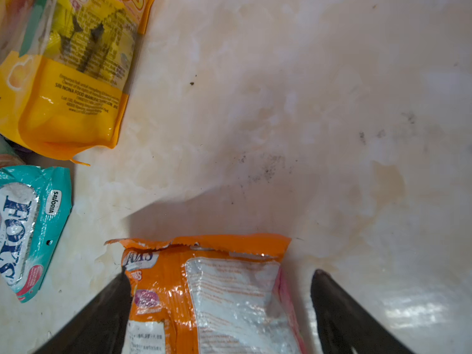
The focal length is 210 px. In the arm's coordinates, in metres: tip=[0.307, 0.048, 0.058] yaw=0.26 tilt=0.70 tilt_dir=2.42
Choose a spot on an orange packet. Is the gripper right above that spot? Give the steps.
Orange packet: pixel (213, 303)
Spot straight below the gripper: (236, 263)
Error right in the picture ≈ -0.016 m
Error up in the picture ≈ -0.024 m
Picture right, in the arm's axes = (cos(yaw), sin(yaw)) = (cos(0.26), sin(0.26)) = (0.966, 0.257)
Picture up, in the arm's axes = (-sin(yaw), cos(yaw)) = (-0.257, 0.966)
Move = error right × picture right + error up × picture up = -0.016 × (0.966, 0.257) + (-0.024) × (-0.257, 0.966) = (-0.009, -0.027) m
Target = tip + move = (0.307, 0.048) + (-0.009, -0.027) = (0.298, 0.021) m
Distance to move = √((-0.009)² + (-0.027)²) = 0.028 m
Lined up (within 0.02 m)? 0.028 ≥ 0.02, so no
